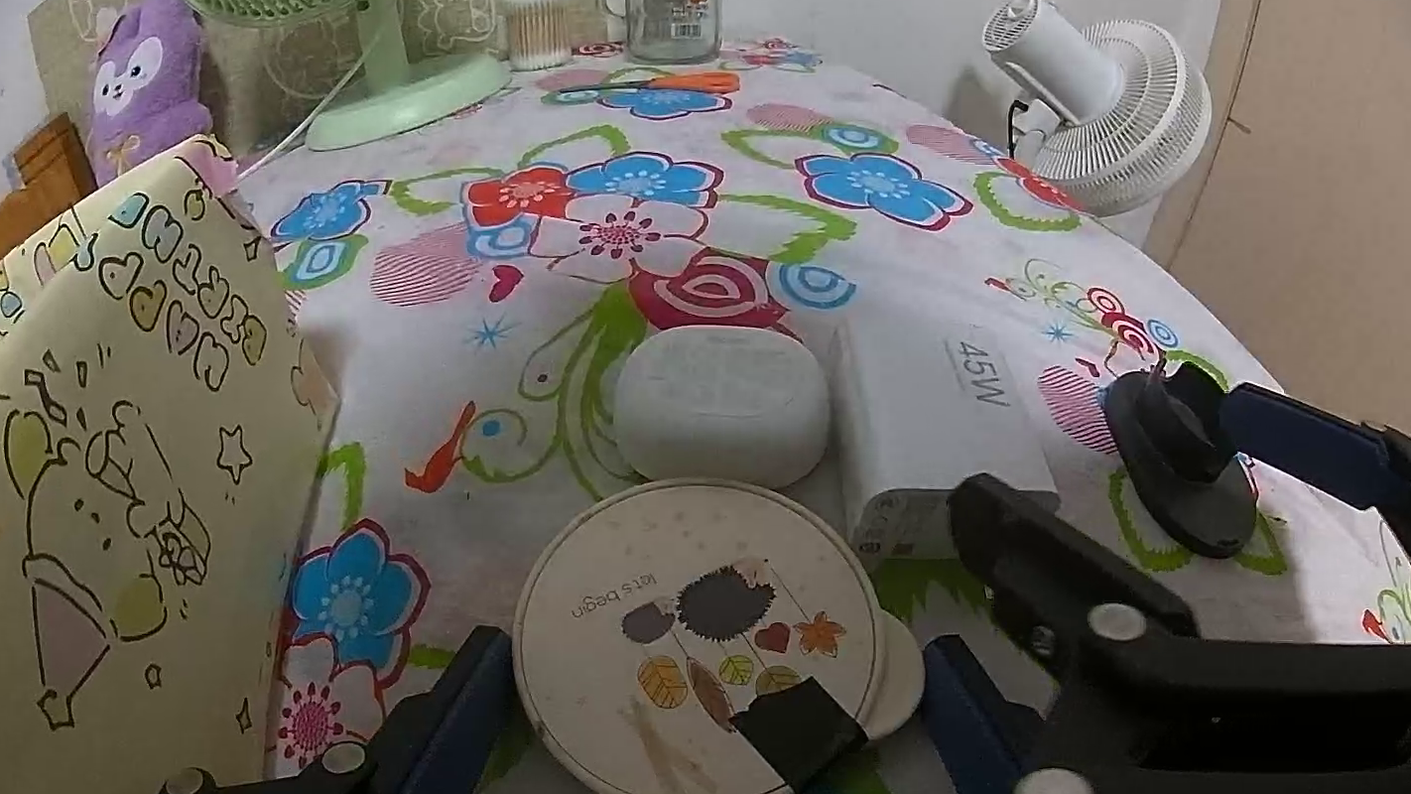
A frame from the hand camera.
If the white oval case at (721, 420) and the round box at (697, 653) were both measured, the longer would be the round box.
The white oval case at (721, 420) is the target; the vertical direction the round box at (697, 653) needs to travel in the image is up.
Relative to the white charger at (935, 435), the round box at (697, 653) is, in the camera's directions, 5.1 cm to the left, 4.2 cm down and 1.4 cm back.
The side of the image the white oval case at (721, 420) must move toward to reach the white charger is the right.
